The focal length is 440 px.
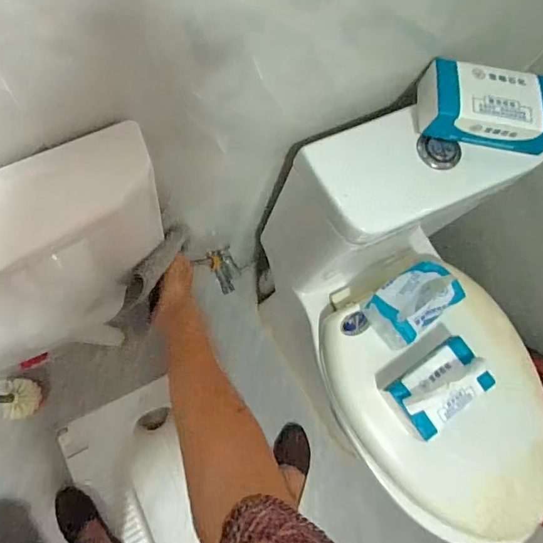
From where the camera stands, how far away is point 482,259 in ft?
4.167

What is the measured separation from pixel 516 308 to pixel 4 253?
1.163m

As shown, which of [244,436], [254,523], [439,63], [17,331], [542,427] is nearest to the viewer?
[254,523]

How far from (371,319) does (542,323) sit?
49.0cm

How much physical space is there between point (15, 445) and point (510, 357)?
1086 millimetres

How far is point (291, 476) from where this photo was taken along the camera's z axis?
1142 mm

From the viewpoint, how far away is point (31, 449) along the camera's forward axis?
106.2 cm

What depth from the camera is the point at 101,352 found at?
3.725 ft

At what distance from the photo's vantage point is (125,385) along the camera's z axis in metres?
1.150

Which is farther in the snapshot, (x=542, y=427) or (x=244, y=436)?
(x=542, y=427)

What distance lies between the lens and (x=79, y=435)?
3.631 ft

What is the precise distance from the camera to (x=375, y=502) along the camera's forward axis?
1.242m

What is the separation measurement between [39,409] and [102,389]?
15.3cm

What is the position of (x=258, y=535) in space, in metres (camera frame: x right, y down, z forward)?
(-0.010, 0.155, 0.286)

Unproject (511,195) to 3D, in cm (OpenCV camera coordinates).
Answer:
(52.4, -17.5, 104.1)

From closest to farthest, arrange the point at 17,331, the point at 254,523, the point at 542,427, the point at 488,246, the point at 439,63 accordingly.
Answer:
the point at 254,523 < the point at 439,63 < the point at 542,427 < the point at 17,331 < the point at 488,246

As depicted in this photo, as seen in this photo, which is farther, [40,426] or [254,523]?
[40,426]

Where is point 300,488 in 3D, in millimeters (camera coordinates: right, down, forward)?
(60, 505, 1137)

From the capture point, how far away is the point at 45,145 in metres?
0.325

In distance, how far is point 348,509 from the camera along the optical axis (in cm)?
121.3

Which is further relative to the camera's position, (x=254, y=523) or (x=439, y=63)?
(x=439, y=63)

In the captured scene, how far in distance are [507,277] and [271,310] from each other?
611 mm

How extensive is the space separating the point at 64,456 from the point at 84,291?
399 mm
